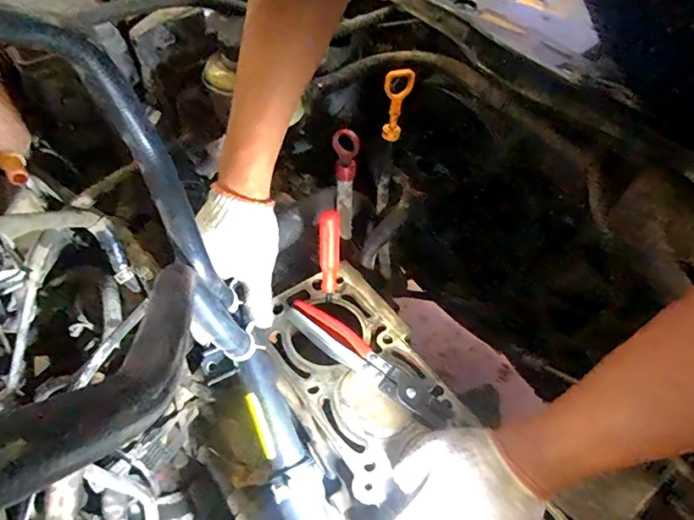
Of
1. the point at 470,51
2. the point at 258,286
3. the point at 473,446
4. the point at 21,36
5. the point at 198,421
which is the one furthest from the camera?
the point at 470,51

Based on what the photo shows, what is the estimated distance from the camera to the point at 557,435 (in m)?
0.359

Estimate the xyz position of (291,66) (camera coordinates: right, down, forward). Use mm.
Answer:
(-51, -181, 443)

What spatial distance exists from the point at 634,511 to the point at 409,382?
238mm

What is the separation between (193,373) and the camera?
22.09 inches

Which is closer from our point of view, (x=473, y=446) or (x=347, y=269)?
(x=473, y=446)

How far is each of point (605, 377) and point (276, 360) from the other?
0.319 m

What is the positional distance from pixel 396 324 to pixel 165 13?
0.440 meters

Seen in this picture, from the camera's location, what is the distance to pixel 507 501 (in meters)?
0.389

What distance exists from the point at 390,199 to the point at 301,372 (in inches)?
9.40

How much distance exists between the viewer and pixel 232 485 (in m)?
0.535

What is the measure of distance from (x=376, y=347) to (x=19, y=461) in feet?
1.317

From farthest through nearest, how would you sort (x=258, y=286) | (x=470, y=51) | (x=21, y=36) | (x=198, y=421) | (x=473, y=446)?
(x=470, y=51)
(x=198, y=421)
(x=258, y=286)
(x=473, y=446)
(x=21, y=36)

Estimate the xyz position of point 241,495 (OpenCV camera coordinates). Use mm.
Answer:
(-120, 267, 540)

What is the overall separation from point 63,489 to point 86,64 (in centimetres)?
36.8

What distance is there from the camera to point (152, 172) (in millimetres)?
353

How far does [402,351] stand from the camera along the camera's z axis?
0.522 meters

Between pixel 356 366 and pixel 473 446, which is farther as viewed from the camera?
pixel 356 366

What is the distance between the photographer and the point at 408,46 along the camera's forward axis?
2.149 feet

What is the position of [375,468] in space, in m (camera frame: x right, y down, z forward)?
(0.027, 0.196, 0.444)

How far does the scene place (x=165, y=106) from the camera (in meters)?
0.588

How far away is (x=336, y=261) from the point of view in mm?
539

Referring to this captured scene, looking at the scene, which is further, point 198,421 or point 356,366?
point 198,421
